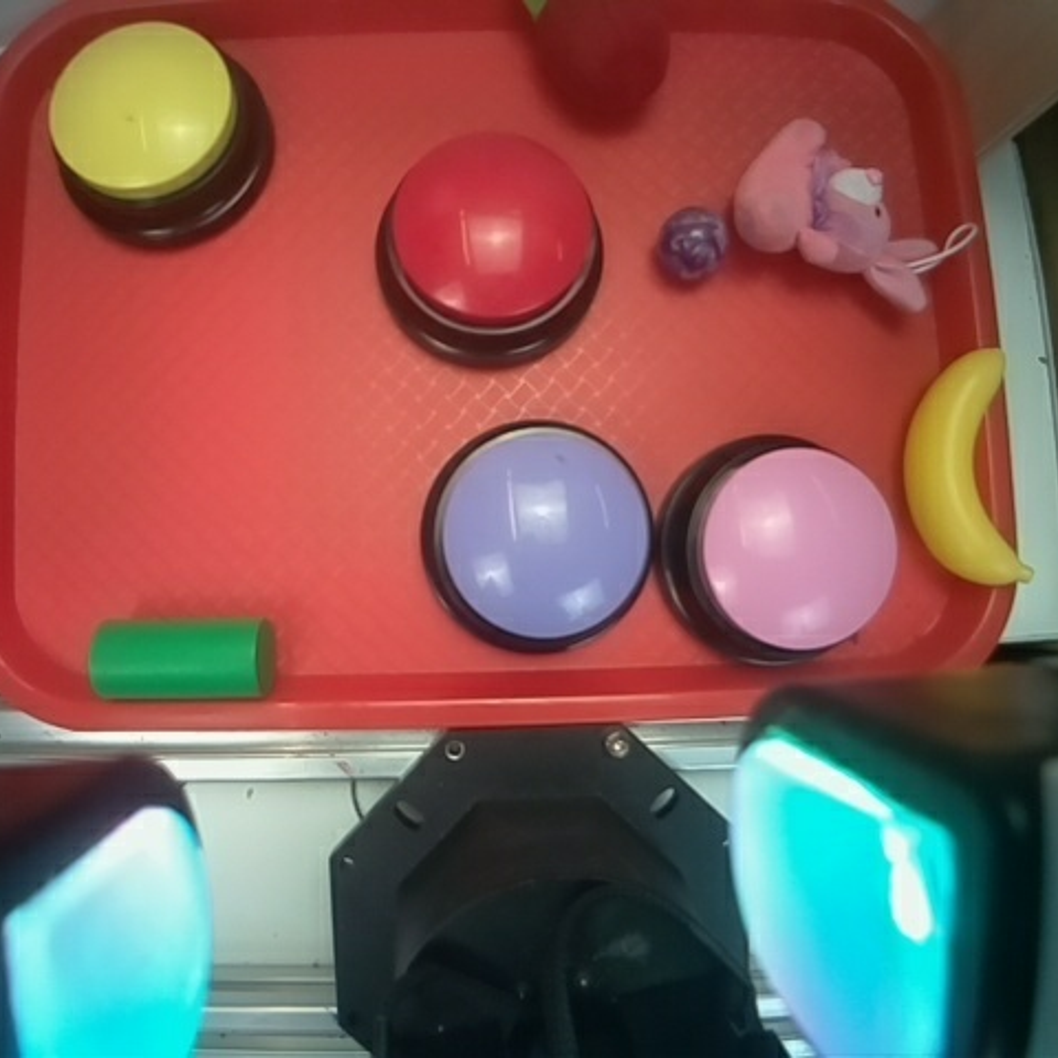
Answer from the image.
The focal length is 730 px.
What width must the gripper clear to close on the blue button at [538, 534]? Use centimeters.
8.0 centimeters

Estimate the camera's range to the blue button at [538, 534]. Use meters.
0.247 meters

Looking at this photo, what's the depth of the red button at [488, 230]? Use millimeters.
251 millimeters

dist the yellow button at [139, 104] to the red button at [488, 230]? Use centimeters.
14.4 centimeters

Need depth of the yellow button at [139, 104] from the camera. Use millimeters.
263 millimeters

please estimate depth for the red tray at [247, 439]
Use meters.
0.286 meters

